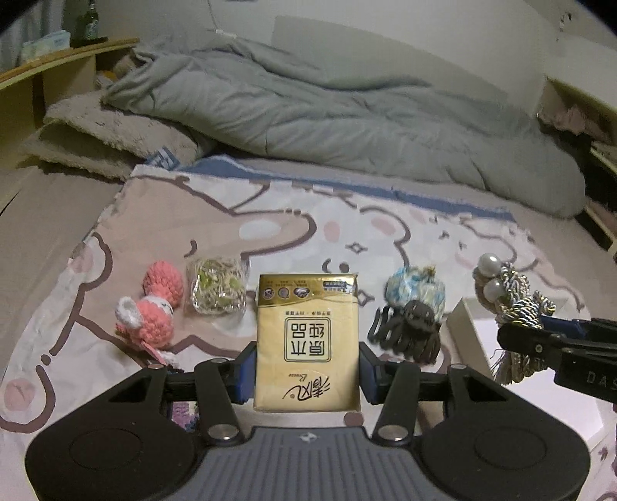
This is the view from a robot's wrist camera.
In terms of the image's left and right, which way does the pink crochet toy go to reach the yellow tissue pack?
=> right
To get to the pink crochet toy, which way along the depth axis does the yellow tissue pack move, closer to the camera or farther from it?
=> farther
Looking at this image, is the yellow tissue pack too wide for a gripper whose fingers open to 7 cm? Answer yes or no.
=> no
